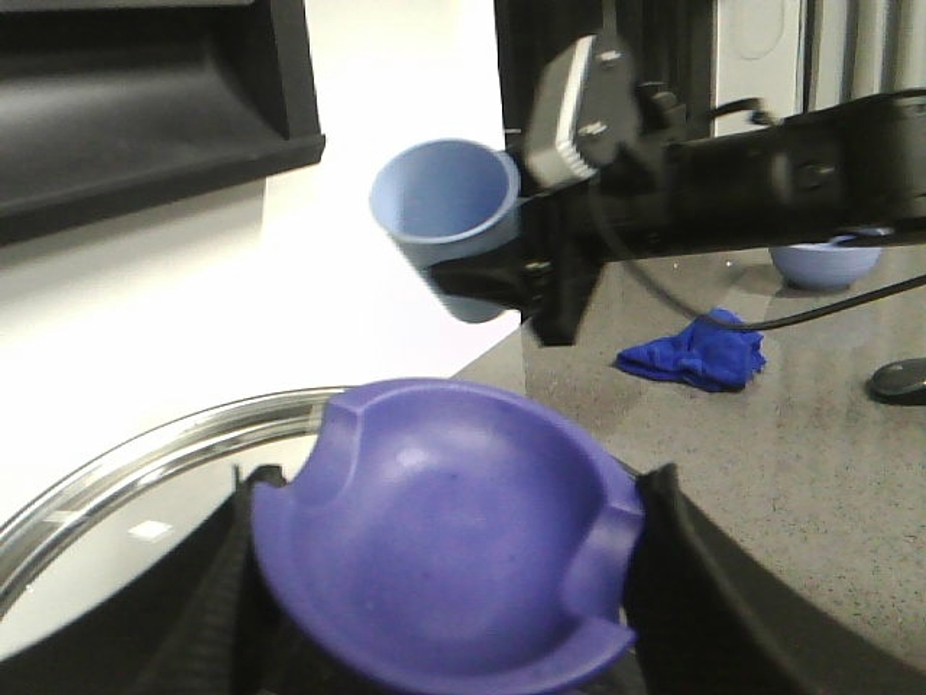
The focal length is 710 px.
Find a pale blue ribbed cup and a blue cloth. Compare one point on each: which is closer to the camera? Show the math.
Pale blue ribbed cup: pixel (442, 203), depth ≈ 42.7 cm
Blue cloth: pixel (695, 349), depth ≈ 82.2 cm
Depths: 42.7 < 82.2
Closer to the camera: pale blue ribbed cup
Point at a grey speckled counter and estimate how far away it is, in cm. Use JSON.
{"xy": [810, 479], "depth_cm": 62.5}
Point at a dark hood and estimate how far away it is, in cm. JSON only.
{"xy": [146, 102], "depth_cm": 47.1}
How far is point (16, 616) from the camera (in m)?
0.07
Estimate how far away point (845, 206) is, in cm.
30.8
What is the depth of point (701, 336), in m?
0.83
